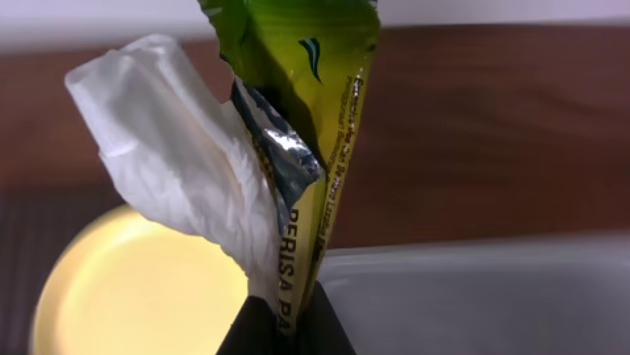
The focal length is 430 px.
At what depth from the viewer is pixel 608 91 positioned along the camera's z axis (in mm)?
410

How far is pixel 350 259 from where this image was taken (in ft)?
1.18

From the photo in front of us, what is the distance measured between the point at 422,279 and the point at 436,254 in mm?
24

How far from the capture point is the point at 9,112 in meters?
0.40

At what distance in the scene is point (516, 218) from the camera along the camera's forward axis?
377 millimetres

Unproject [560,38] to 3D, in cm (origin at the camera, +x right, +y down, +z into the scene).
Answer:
(23.7, -13.4, 42.5)

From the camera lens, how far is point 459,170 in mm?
388

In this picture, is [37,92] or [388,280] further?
[37,92]

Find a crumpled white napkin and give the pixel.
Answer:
[174,138]

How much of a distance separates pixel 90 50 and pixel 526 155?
1.418ft

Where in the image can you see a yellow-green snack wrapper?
(305, 72)

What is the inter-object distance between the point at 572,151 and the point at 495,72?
98 millimetres

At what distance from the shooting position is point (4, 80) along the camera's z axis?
405 mm

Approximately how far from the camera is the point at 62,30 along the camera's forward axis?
38.2 cm

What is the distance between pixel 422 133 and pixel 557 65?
0.485 ft

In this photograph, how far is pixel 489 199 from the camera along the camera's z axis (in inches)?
15.01

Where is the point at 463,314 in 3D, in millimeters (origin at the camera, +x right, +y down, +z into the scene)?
(115, 107, 346)

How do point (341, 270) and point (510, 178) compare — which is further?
point (510, 178)
